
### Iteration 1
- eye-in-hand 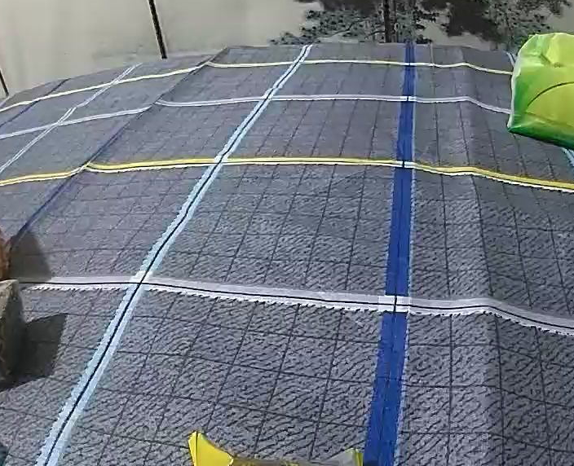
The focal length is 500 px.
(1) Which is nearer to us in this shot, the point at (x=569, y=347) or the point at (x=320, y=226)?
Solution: the point at (x=569, y=347)
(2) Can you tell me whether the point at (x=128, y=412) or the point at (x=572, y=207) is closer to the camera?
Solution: the point at (x=128, y=412)
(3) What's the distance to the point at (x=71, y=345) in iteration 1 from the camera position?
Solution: 0.182m

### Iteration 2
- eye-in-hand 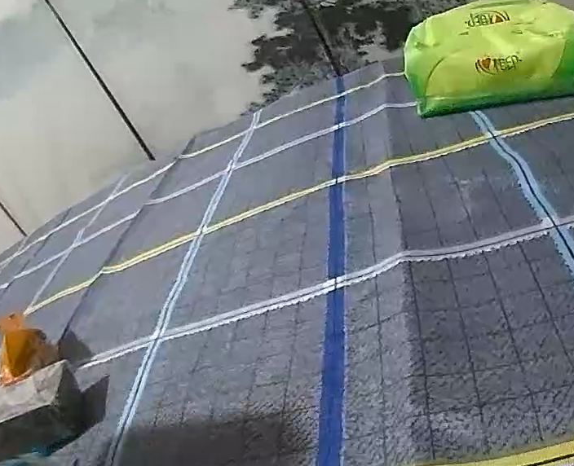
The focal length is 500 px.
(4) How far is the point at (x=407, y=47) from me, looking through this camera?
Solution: 0.349m
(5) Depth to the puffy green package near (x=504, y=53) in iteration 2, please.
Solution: 0.300m
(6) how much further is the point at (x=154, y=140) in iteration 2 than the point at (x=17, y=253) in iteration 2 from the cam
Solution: 0.506m
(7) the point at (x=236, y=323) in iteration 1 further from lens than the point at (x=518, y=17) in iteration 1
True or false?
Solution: false
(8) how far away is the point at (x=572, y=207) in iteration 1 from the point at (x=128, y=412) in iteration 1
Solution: 0.219m
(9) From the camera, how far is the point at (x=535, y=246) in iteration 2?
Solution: 0.192m
